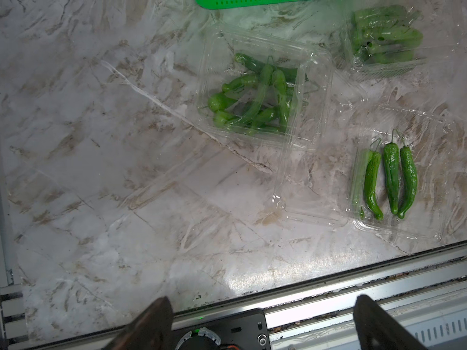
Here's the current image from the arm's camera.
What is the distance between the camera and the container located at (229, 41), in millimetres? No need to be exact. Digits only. 323
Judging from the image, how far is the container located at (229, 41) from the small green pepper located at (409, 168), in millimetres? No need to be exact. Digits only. 336
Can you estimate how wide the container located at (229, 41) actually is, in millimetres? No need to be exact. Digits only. 207
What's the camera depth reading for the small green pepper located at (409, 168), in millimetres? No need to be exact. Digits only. 319
